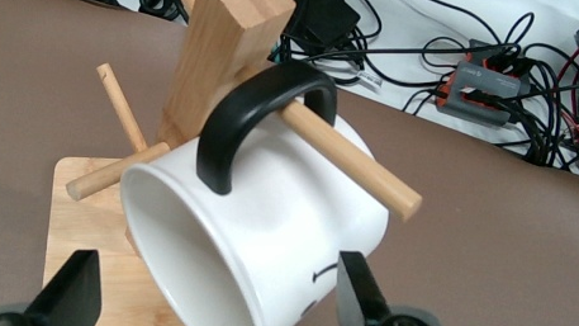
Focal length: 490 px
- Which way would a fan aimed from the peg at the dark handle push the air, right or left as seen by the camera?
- Left
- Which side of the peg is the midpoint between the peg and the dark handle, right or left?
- Left
